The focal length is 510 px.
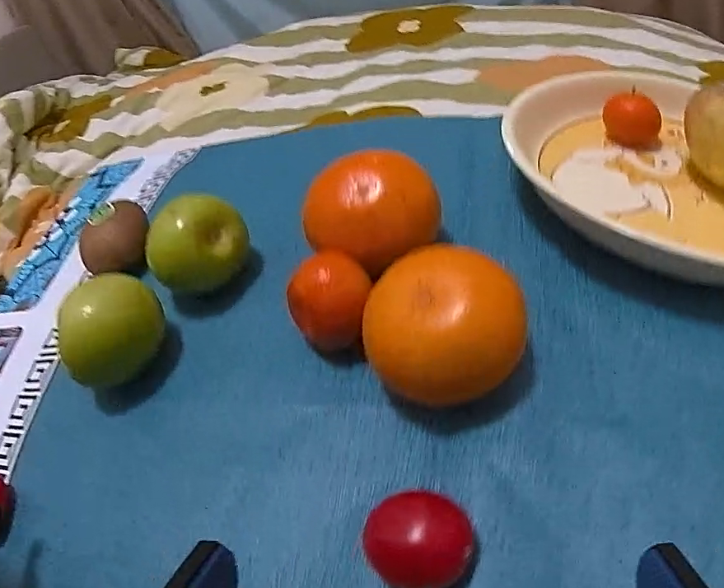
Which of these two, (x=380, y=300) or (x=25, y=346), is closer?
(x=380, y=300)

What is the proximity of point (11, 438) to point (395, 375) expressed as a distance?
0.231 m

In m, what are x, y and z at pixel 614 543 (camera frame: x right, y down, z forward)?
(0.080, 0.077, 0.131)

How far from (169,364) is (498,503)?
0.548 feet

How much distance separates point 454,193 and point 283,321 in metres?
0.118

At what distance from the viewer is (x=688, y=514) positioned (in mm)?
130

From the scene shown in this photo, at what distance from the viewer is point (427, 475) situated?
165 millimetres

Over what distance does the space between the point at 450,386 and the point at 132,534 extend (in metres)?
0.142

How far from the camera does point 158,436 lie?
205 millimetres

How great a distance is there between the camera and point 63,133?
1.053 m

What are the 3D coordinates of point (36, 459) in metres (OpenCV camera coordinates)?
(-0.175, 0.074, 0.216)

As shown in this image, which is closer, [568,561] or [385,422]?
[568,561]

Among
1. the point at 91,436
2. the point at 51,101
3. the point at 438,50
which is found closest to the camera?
the point at 91,436

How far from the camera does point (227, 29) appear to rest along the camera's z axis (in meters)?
1.507

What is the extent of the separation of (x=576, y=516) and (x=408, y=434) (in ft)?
0.221

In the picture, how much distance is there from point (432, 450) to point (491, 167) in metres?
0.184

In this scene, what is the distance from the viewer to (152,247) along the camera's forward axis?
237mm

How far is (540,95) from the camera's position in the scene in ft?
0.925

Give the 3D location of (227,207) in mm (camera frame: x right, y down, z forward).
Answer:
(-68, -46, 250)

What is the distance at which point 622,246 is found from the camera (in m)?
0.191

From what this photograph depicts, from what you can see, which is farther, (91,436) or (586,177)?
(586,177)

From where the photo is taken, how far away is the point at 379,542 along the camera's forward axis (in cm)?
13.1

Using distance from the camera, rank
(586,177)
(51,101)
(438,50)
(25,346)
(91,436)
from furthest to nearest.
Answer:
(51,101) → (438,50) → (25,346) → (586,177) → (91,436)
